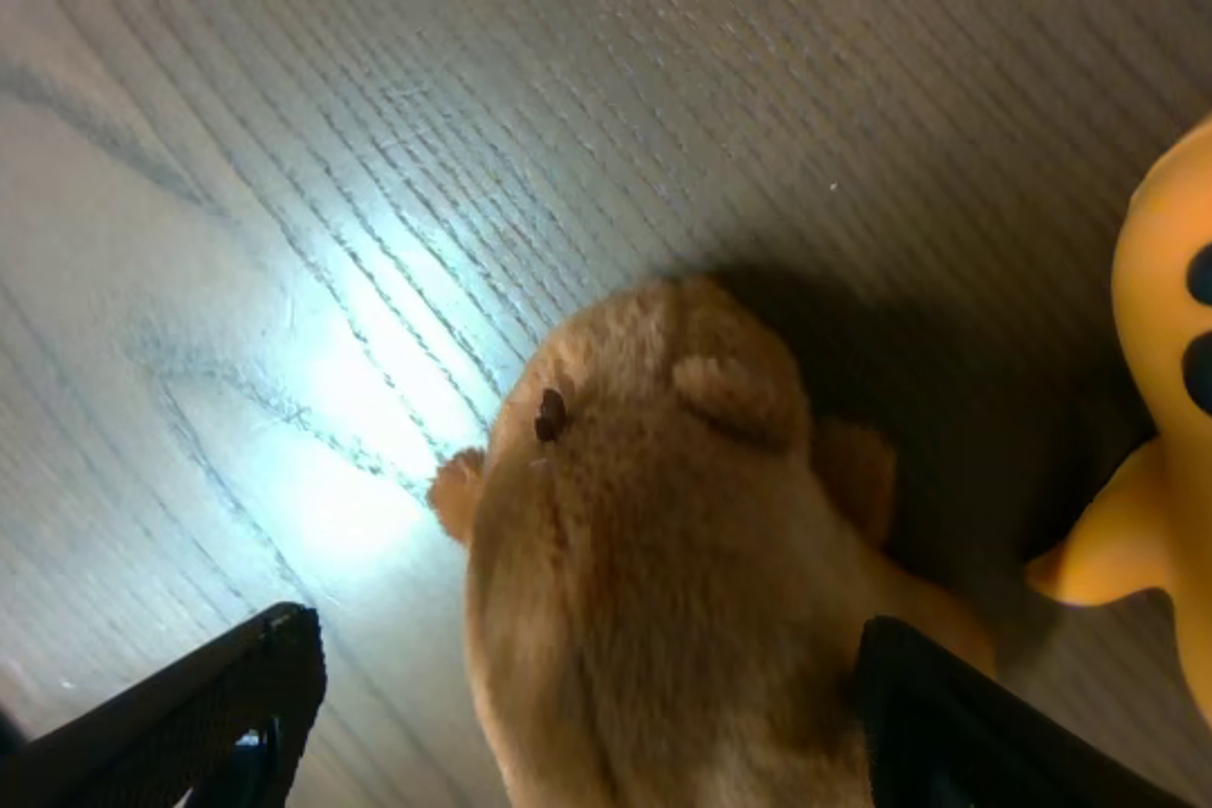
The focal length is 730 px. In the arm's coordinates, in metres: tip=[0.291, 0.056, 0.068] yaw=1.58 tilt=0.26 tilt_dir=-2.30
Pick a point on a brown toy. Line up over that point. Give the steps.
Brown toy: at (676, 580)
Spot straight below the gripper: (590, 644)
Error right in the picture ≈ 0.011 m
Error up in the picture ≈ 0.007 m
Picture right, in the arm's axes = (cos(yaw), sin(yaw)) = (cos(1.58), sin(1.58)) = (-0.009, 1.000)
Picture up, in the arm's axes = (-sin(yaw), cos(yaw)) = (-1.000, -0.009)
Move = error right × picture right + error up × picture up = 0.011 × (-0.009, 1.000) + 0.007 × (-1.000, -0.009) = (-0.007, 0.011) m
Goal = tip + move = (0.291, 0.056) + (-0.007, 0.011) = (0.284, 0.067) m
Length of the move = √((-0.007)² + 0.011²) = 0.013 m
Lined up before moving (within 0.02 m)? 0.013 < 0.02, so yes
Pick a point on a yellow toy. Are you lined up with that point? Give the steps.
Yellow toy: at (1190, 528)
Spot straight below the gripper: (590, 644)
Error right in the picture ≈ 0.095 m
Error up in the picture ≈ 0.006 m
Picture right, in the arm's axes = (cos(yaw), sin(yaw)) = (cos(1.58), sin(1.58)) = (-0.009, 1.000)
Picture up, in the arm's axes = (-sin(yaw), cos(yaw)) = (-1.000, -0.009)
Move = error right × picture right + error up × picture up = 0.095 × (-0.009, 1.000) + 0.006 × (-1.000, -0.009) = (-0.007, 0.095) m
Goal = tip + move = (0.291, 0.056) + (-0.007, 0.095) = (0.284, 0.151) m
Length of the move = √((-0.007)² + 0.095²) = 0.095 m
Lined up (within 0.02 m)? 0.095 ≥ 0.02, so no
